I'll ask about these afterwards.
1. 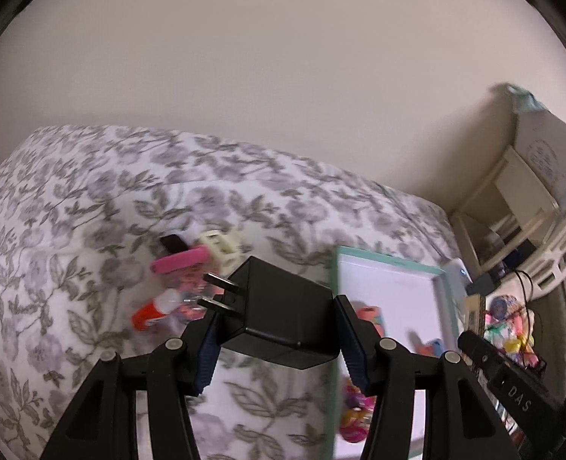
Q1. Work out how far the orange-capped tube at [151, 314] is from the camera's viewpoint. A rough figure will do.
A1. The orange-capped tube at [151, 314] appears at a camera distance of 18 cm.

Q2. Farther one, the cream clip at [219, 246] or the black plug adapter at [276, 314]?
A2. Between the cream clip at [219, 246] and the black plug adapter at [276, 314], the one lying at greater depth is the cream clip.

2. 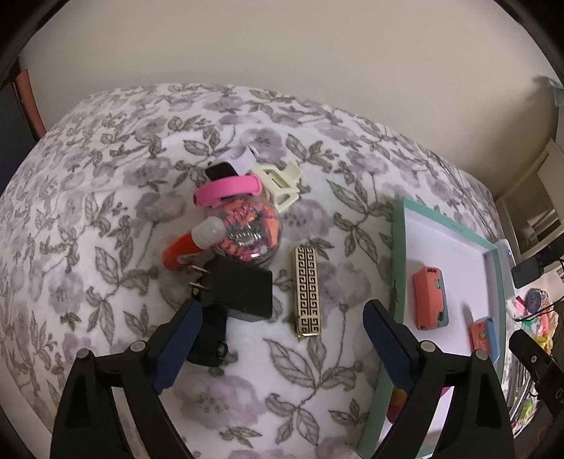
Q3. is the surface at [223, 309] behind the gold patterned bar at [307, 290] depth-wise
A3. No.

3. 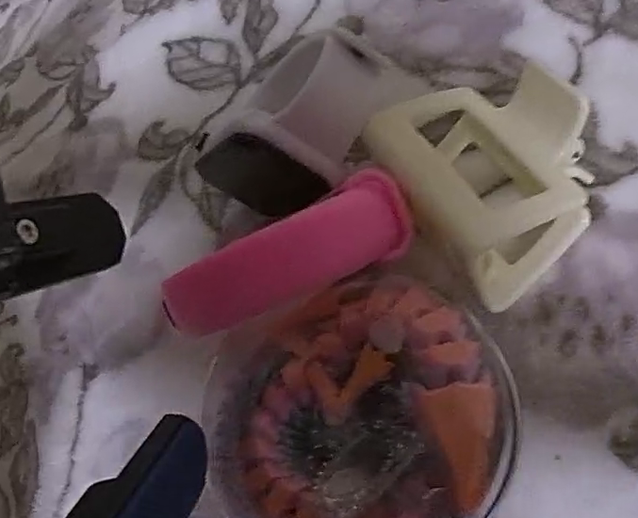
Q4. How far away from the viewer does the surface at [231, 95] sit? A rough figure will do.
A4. The camera is separated from the surface at [231, 95] by 20 cm.

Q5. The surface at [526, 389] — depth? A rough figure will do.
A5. The range from the camera to the surface at [526, 389] is 13 cm.

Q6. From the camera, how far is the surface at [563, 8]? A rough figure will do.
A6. The surface at [563, 8] appears at a camera distance of 17 cm.

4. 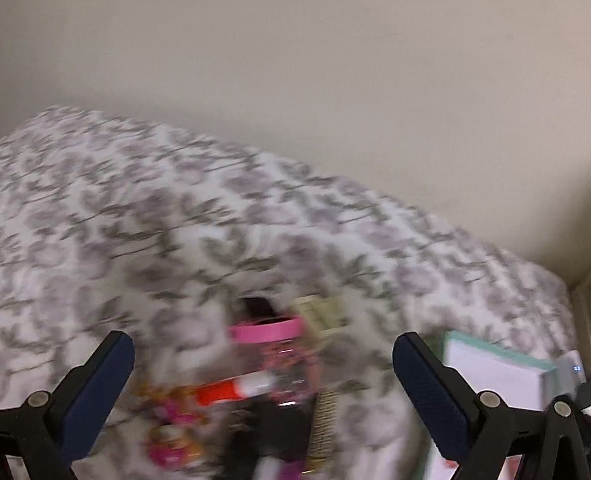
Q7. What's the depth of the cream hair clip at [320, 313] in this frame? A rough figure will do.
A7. From the viewpoint of this photo, the cream hair clip at [320, 313] is 30 cm away.

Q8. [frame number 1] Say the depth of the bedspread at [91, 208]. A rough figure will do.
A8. In camera coordinates, the bedspread at [91, 208] has a depth of 27 cm.

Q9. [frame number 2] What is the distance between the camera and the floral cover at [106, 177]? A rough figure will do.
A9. The photo places the floral cover at [106, 177] at a depth of 22 cm.

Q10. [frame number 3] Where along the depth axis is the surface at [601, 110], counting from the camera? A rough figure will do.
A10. The camera is separated from the surface at [601, 110] by 15 cm.

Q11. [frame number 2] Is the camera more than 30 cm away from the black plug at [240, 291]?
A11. No.

